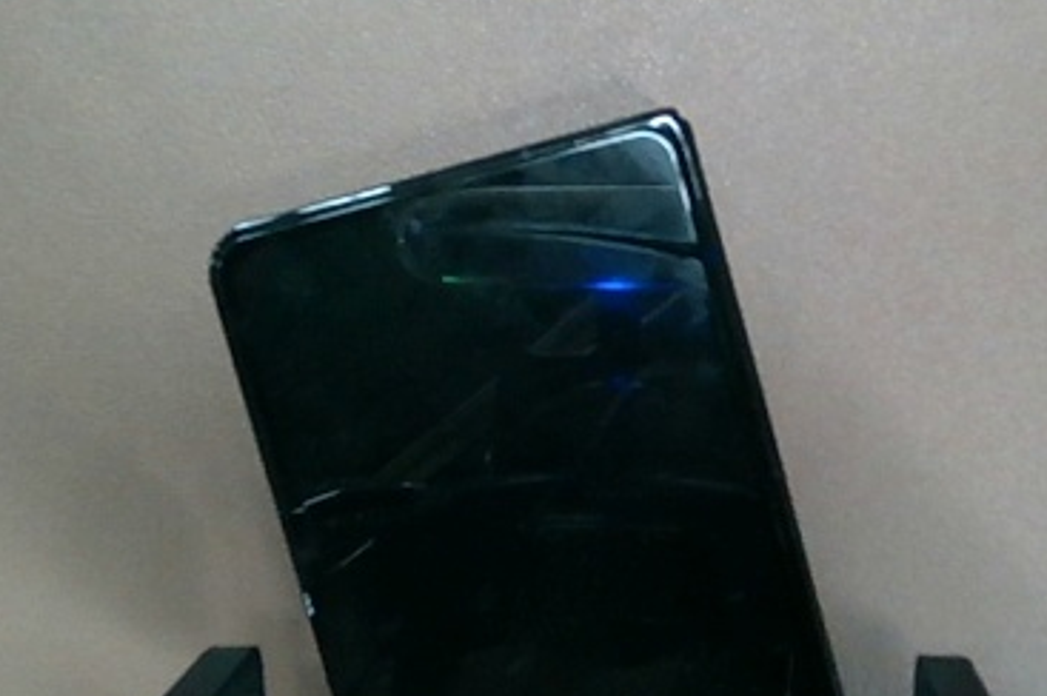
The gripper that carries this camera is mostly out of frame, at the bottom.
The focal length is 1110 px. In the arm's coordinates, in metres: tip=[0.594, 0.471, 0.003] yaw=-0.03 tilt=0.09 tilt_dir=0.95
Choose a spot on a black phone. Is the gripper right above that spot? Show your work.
Black phone: pixel (497, 363)
Spot straight below the gripper: (599, 683)
Gap right in the picture ≈ -0.013 m
Gap up in the picture ≈ 0.049 m
Picture right, in the arm's axes = (cos(yaw), sin(yaw)) = (cos(-0.03), sin(-0.03)) = (1.000, -0.030)
Picture up, in the arm's axes = (-sin(yaw), cos(yaw)) = (0.030, 1.000)
Move = gap right × picture right + gap up × picture up = -0.013 × (1.000, -0.030) + 0.049 × (0.030, 1.000) = (-0.012, 0.049) m
Goal = tip + move = (0.594, 0.471) + (-0.012, 0.049) = (0.582, 0.520) m
Length of the move = √((-0.012)² + 0.049²) = 0.050 m
Lined up (within 0.02 m)? 0.050 ≥ 0.02, so no
